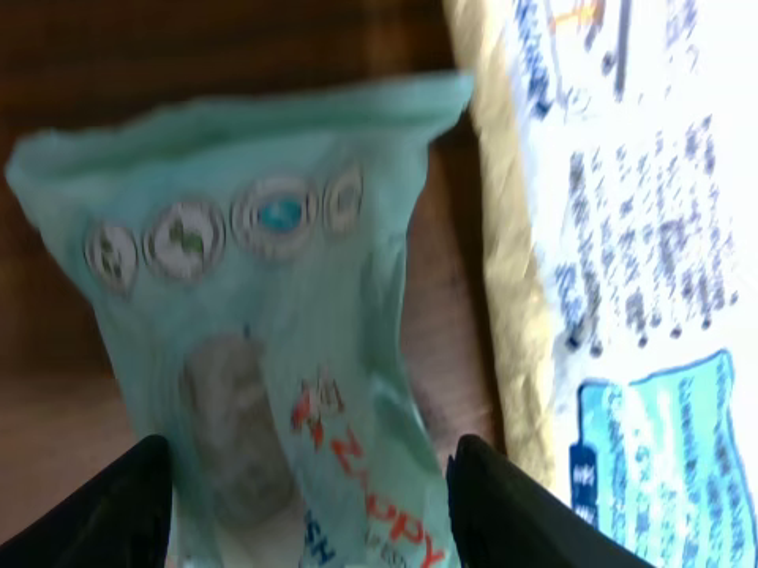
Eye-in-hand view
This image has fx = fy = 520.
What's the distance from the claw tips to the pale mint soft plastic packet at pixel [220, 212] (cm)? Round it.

About 5 centimeters straight-line.

